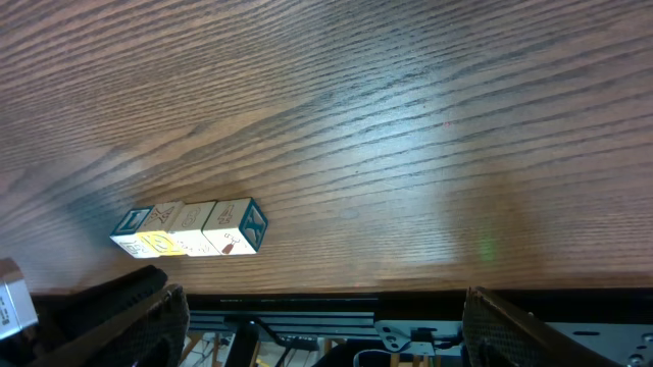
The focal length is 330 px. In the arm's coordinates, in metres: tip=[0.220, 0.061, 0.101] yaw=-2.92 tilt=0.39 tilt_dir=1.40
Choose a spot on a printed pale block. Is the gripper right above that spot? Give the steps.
Printed pale block: pixel (185, 232)
Spot straight below the gripper: (358, 99)
Gap right in the picture ≈ -0.115 m
Gap up in the picture ≈ -0.103 m
Picture right, in the arm's axes = (cos(yaw), sin(yaw)) = (cos(-2.92), sin(-2.92)) = (-0.976, -0.220)
Picture up, in the arm's axes = (-sin(yaw), cos(yaw)) = (0.220, -0.976)
Move = gap right * picture right + gap up * picture up = -0.115 * (-0.976, -0.220) + (-0.103) * (0.220, -0.976) = (0.090, 0.126) m
Target = tip + move = (0.220, 0.061) + (0.090, 0.126) = (0.310, 0.187) m
Distance to move = sqrt(0.090^2 + 0.126^2) = 0.155 m
Lined up (within 0.02 m)? 0.155 >= 0.02, so no
